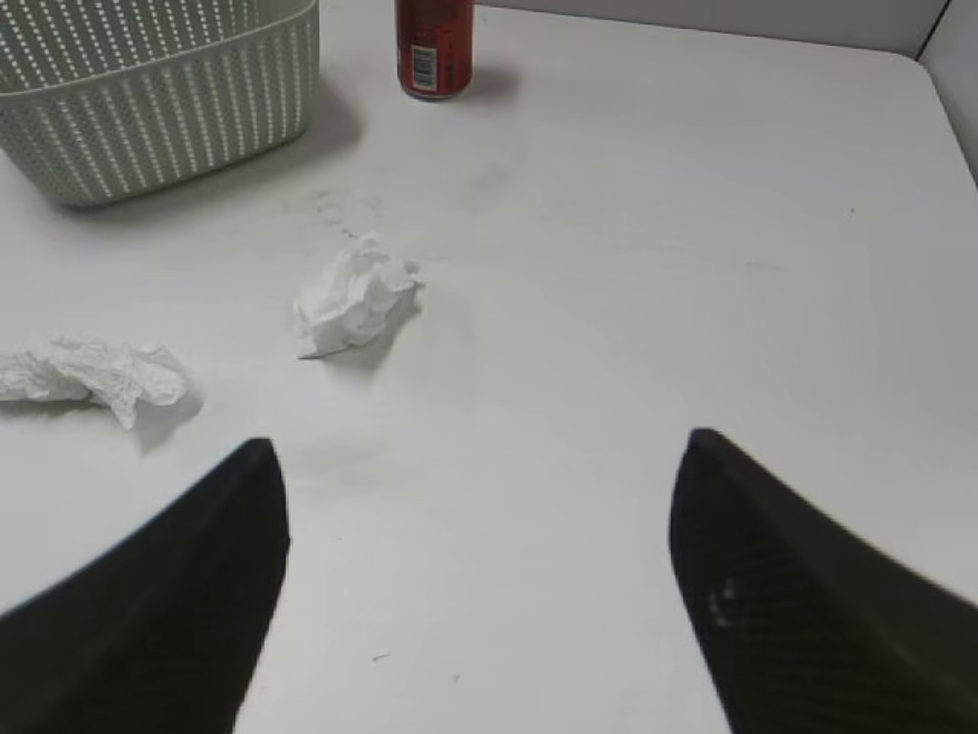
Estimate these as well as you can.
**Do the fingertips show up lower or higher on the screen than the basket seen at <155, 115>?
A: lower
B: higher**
A

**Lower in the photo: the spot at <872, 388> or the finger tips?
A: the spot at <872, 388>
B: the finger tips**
B

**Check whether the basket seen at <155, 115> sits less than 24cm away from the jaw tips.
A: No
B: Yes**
A

